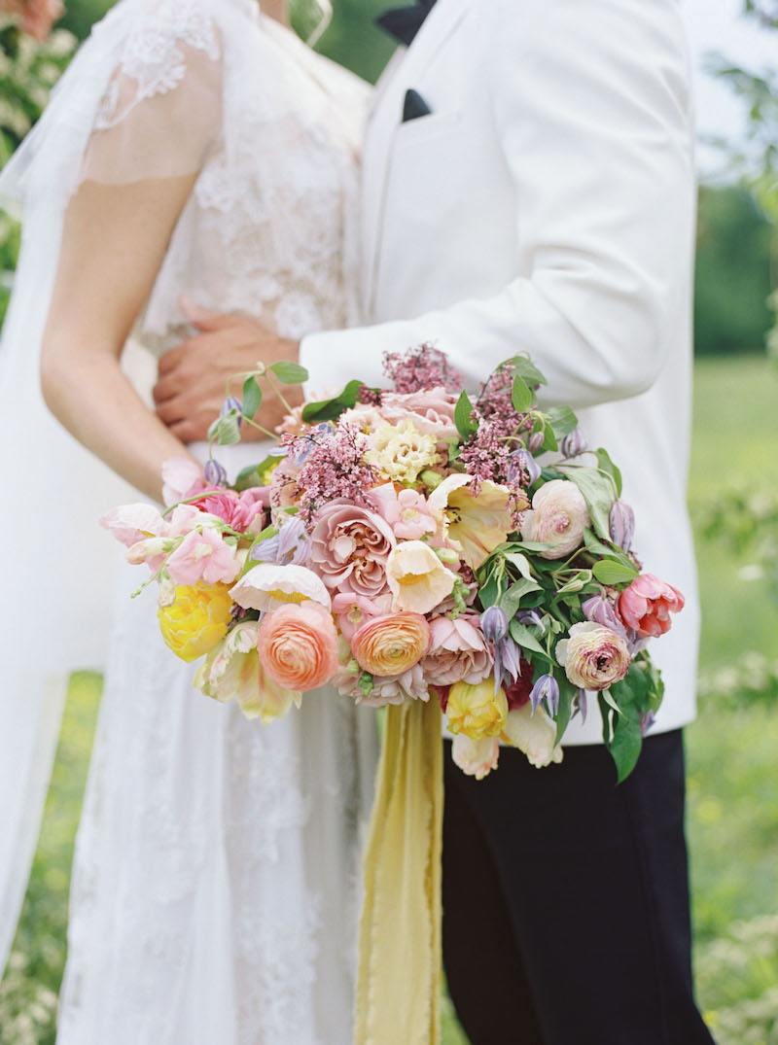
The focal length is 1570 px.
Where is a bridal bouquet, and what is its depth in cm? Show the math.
Position in the image: (415, 562)
Edge pixels: (110, 512), (679, 609)
Size in the image = √((679 − 110)² + (609 − 512)²) = 577 px
Actual size ≈ 38.3 cm
Distance from the camera = focal length × actual size / size in the image = 1570 × 38.3 / 577 = 104.2 cm
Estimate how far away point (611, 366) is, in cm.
117.6
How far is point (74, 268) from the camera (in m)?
1.269
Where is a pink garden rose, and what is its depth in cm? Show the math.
Position in the image: (351, 548)
Edge pixels: (332, 502), (371, 598)
Size in the image = √((371 − 332)² + (598 − 502)²) = 104 px
Actual size ≈ 6.7 cm
Distance from the camera = focal length × actual size / size in the image = 1570 × 6.7 / 104 = 101.1 cm
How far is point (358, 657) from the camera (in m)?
1.003
